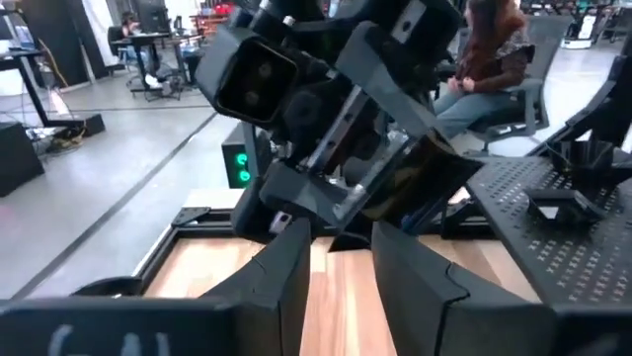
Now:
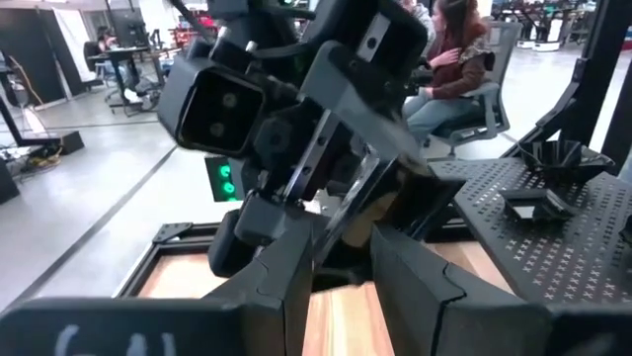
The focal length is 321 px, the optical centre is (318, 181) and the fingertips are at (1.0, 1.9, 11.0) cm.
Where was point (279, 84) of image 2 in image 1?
[312, 59]
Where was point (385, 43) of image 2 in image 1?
[419, 27]
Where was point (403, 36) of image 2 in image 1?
[437, 21]
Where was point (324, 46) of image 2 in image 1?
[360, 26]
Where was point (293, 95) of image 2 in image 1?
[325, 71]
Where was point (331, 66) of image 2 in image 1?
[365, 45]
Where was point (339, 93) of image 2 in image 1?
[371, 71]
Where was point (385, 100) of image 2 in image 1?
[414, 82]
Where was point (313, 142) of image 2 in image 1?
[340, 118]
